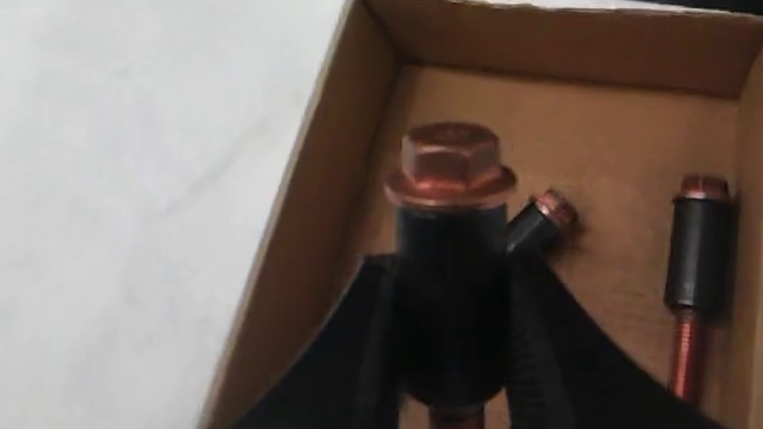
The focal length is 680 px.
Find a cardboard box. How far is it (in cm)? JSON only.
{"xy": [606, 104], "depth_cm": 26.3}
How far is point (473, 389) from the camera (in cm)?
10.6
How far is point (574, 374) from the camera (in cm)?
8.6
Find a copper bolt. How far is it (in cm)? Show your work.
Location: (452, 170)
Edges: (400, 165), (503, 165)
Apparent span = 503 - 400 = 103 px
Actual span ≈ 1.6 cm
Depth = focal length · actual span / apparent span = 680 · 1.6 / 103 = 10.6 cm
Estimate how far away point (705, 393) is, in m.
0.215
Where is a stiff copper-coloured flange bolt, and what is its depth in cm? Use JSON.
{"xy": [699, 268], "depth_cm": 22.3}
